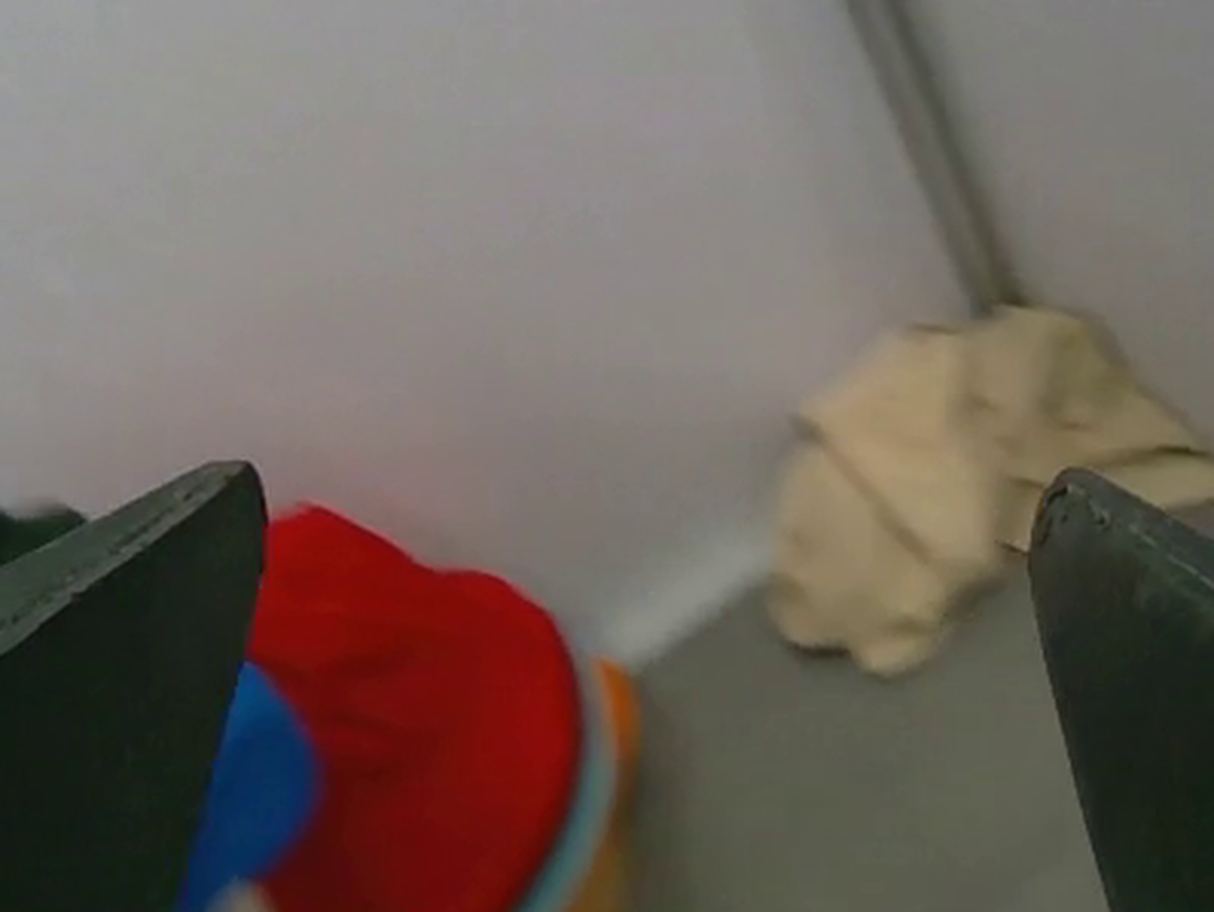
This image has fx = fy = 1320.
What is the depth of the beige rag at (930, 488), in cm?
75.0
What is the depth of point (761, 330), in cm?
78.0
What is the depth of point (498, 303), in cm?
70.8
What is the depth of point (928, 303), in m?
0.820
